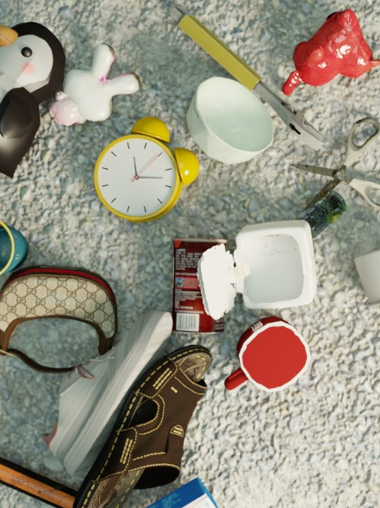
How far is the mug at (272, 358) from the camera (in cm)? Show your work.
Edges: (224, 386), (308, 347)
True span: about 11.8 cm
Span in the image = sqrt((308 - 224)^2 + (386 - 347)^2) = 93 px
Focal length: about 790 px
Depth = focal length * true span / span in the image = 790 * 11.8 / 93 = 100.2 cm
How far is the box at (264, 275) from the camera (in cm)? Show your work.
Edges: (197, 277), (314, 258)
True span: about 14.7 cm
Span in the image = sqrt((314 - 197)^2 + (277 - 258)^2) = 119 px
Depth = focal length * true span / span in the image = 790 * 14.7 / 119 = 97.6 cm
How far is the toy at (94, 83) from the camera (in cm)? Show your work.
Edges: (49, 115), (116, 54)
True span: about 11.6 cm
Span in the image = sqrt((116 - 49)^2 + (115 - 54)^2) = 91 px
Depth = focal length * true span / span in the image = 790 * 11.6 / 91 = 100.7 cm
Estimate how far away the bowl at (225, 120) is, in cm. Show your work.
Edges: (186, 120), (272, 120)
True span: about 11.0 cm
Span in the image = 272 - 186 = 86 px
Depth = focal length * true span / span in the image = 790 * 11.0 / 86 = 101.0 cm
